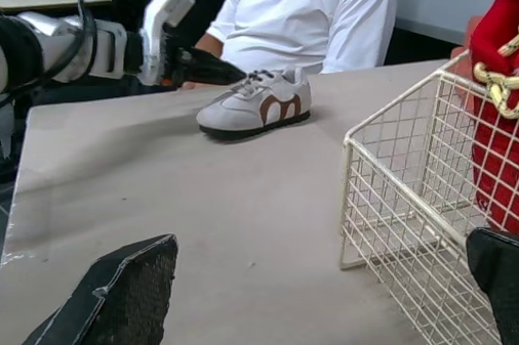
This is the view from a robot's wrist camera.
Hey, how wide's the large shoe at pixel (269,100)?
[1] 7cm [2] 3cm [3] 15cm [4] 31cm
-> [1]
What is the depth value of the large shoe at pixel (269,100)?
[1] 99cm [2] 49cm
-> [2]
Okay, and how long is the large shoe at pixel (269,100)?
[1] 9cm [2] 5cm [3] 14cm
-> [3]
